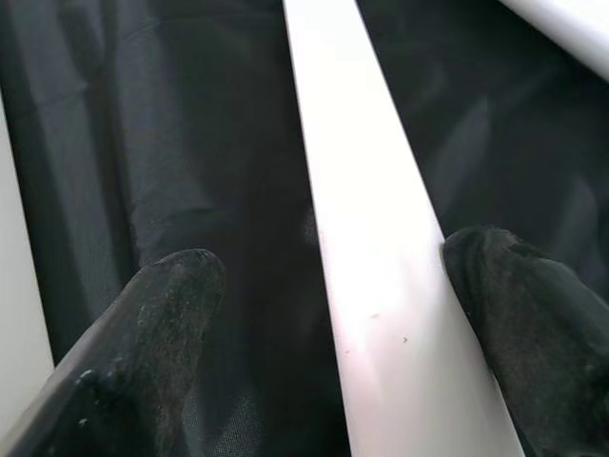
viewer distance to the point at (409, 159) ... 117 mm
closest to lens, the point at (141, 306) or the point at (207, 231) ... the point at (141, 306)
farther item, the point at (461, 399) vs the point at (363, 175) ... the point at (363, 175)
